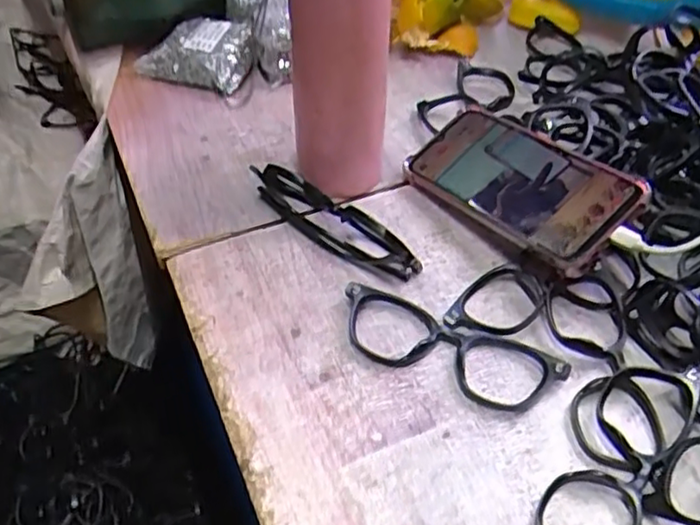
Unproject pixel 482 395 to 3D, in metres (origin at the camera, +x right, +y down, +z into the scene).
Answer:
(0.077, 0.077, 0.397)

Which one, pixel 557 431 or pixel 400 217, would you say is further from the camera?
pixel 400 217

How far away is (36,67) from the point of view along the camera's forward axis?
91.4cm

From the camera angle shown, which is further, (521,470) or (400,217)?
(400,217)

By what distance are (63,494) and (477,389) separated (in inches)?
21.54

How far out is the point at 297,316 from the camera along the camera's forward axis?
1.442ft

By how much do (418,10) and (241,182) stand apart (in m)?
0.238

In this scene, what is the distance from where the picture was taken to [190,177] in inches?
20.32

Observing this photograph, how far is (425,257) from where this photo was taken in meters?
0.467

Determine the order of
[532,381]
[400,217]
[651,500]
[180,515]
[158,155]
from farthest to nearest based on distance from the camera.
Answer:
[180,515], [158,155], [400,217], [532,381], [651,500]

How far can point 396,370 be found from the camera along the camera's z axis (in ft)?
1.340

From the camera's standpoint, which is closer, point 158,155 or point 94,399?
point 158,155

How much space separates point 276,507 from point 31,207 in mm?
546

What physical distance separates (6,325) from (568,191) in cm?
70.0

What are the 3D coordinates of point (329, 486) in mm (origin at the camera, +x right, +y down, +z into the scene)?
(-11, 118, 361)

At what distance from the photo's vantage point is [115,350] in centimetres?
70.7

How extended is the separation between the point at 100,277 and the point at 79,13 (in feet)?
0.783

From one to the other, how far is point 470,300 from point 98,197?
1.127 ft

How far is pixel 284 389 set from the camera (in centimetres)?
39.9

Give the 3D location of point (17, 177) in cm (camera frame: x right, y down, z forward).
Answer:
(-36.2, -9.3, 74.7)

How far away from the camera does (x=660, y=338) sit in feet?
1.349

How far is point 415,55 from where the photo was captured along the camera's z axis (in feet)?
2.139

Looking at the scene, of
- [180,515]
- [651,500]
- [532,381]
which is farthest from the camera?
[180,515]
